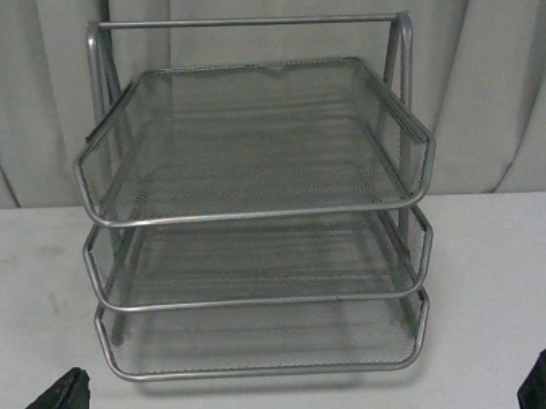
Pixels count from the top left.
Input: What distance is the surface at <545, 76> from the camera at?
Output: Estimated at 68.0cm.
Input: Of the surface at <12, 95> and the surface at <268, 392>, is the latter farther from the camera?
Output: no
Input: nearer the camera? the surface at <422, 367> or the surface at <220, 120>
Output: The surface at <422, 367>, by the look of it.
Input: Camera distance of the surface at <2, 145>?
Output: Close to 68.2cm.
Input: distance camera the surface at <541, 294>
Output: 57.1cm.
Input: Not the pixel distance, the real one: how far is the surface at <2, 145> from the surface at <268, 392>?
Output: approx 48.1cm
